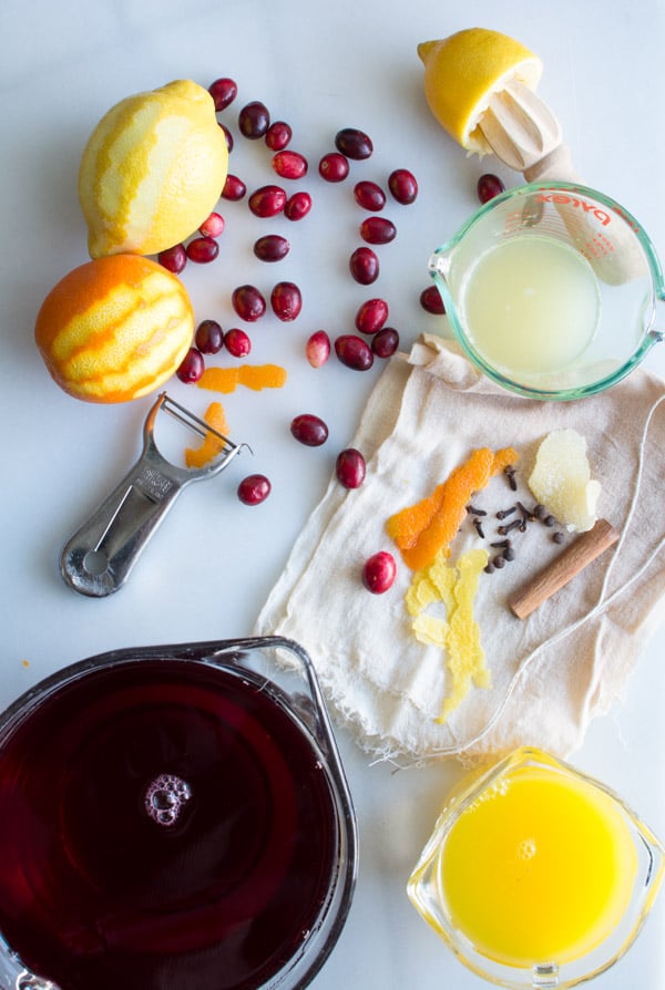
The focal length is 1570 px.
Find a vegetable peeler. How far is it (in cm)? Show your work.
Position in the image: (135, 507)
Opposite edges: (75, 589), (202, 421)
Size in pixels = sqrt((202 - 75)**2 + (589 - 421)**2) = 211 px
Actual size ~ 10.2 cm
Depth = focal length * actual size / size in pixels = 1570 * 10.2 / 211 = 75.9 cm
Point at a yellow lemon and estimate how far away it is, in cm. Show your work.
Position in the image: (152, 171)
Opposite edges: (99, 257), (201, 86)
Size in pixels = sqrt((201 - 99)**2 + (257 - 86)**2) = 199 px
Actual size ~ 9.1 cm
Depth = focal length * actual size / size in pixels = 1570 * 9.1 / 199 = 71.8 cm
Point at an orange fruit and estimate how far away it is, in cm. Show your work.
Position in the image: (114, 328)
Opposite edges: (45, 363), (186, 292)
Size in pixels = sqrt((186 - 45)**2 + (363 - 292)**2) = 158 px
Actual size ~ 7.2 cm
Depth = focal length * actual size / size in pixels = 1570 * 7.2 / 158 = 71.5 cm
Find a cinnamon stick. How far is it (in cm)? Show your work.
Position in the image: (563, 568)
Opposite edges: (513, 611), (612, 526)
Size in pixels = sqrt((612 - 513)**2 + (611 - 526)**2) = 130 px
Actual size ~ 6.3 cm
Depth = focal length * actual size / size in pixels = 1570 * 6.3 / 130 = 76.1 cm
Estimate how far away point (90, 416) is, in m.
0.774
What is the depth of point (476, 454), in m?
0.772
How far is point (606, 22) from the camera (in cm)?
79.7
